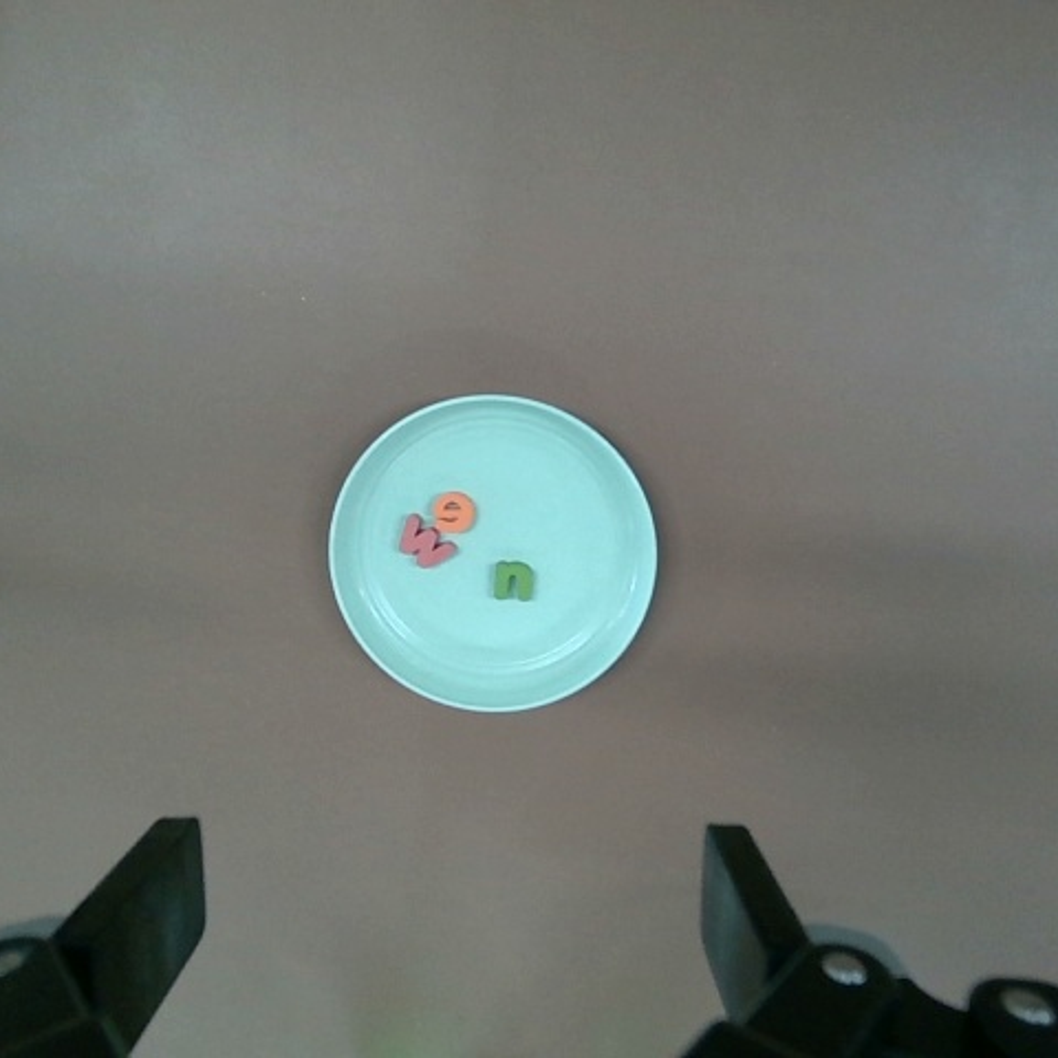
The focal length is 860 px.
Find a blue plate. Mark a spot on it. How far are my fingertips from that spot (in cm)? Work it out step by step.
Where the fingertips would meet: pixel (460, 843), depth ~ 16.4 cm
Blue plate: pixel (563, 508), depth ~ 52.6 cm
Forward = object depth - fingertip depth = 52.6 - 16.4 = 36.2 cm
Right of the fingertips ~ 3.9 cm
Down from the fingertips ~ -7.5 cm
Distance = sqrt(forward**2 + right**2 + down**2) = sqrt(36.2**2 + 3.9**2 + (-7.5)**2) = 37.2 cm
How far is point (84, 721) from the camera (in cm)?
58.9
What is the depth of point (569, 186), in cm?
48.8
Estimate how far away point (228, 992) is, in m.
0.636
